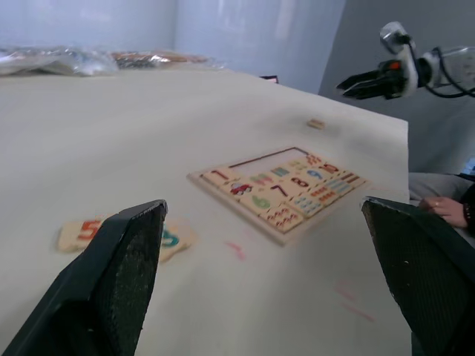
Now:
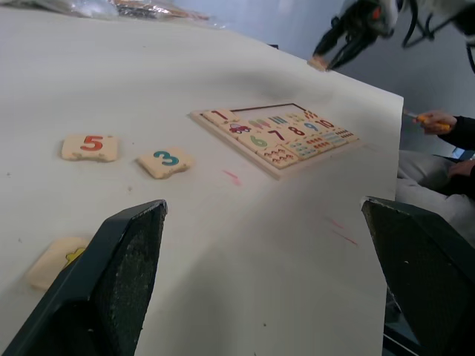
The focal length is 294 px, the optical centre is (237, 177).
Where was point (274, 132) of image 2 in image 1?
[277, 187]
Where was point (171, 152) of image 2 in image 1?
[171, 230]
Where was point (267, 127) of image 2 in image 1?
[269, 183]
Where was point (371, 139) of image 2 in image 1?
[378, 180]
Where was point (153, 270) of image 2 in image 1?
on the gripper
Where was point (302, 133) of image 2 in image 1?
[306, 185]
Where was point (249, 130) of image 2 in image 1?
[251, 188]
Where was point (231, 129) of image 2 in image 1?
[232, 190]
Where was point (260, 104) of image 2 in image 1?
[262, 154]
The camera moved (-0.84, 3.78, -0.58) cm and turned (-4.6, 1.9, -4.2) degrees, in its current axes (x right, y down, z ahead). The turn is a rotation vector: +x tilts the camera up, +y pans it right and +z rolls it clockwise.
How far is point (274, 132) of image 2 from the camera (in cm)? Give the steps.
Same point in image 1: (277, 187)
Lens distortion: small
Without the rotation = (277, 187) rotated by (4.6, -1.9, 4.2) degrees = (267, 166)
Shift in y = 166 - 132 = 34 px
Pixels from centre = 166 - 177 = -11 px
Depth = (focal length · move down - pixels from centre · move ahead) / shift = (294 · 3.78 - (-11) · (-0.58)) / 34 = (1111.32 - 6.38) / 34 = 1104.94 / 34 = 32.5 cm
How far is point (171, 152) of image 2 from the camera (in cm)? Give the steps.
Same point in image 1: (171, 230)
Lens distortion: small
Without the rotation = (171, 230) rotated by (4.6, -1.9, 4.2) degrees = (159, 201)
Shift in y = 201 - 152 = 49 px
Pixels from centre = 201 - 177 = 24 px
Depth = (focal length · move down - pixels from centre · move ahead) / shift = (294 · 3.78 - 24 · (-0.58)) / 49 = (1111.32 - (-13.92)) / 49 = 1125.24 / 49 = 23.0 cm
